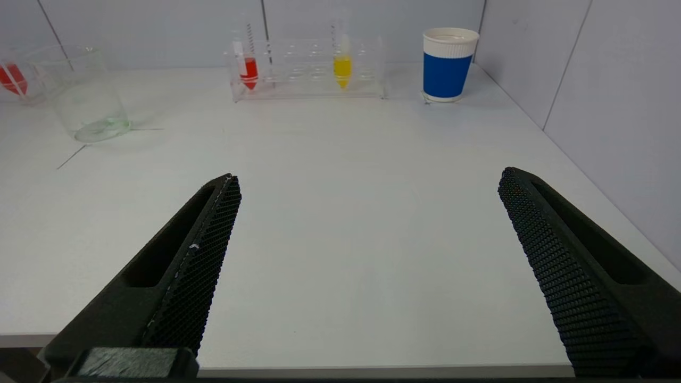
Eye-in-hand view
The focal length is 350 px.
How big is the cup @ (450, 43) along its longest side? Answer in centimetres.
The longest visible dimension of the cup @ (450, 43) is 10.9 centimeters.

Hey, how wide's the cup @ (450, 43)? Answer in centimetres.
The width across the cup @ (450, 43) works out to 6.3 centimeters.

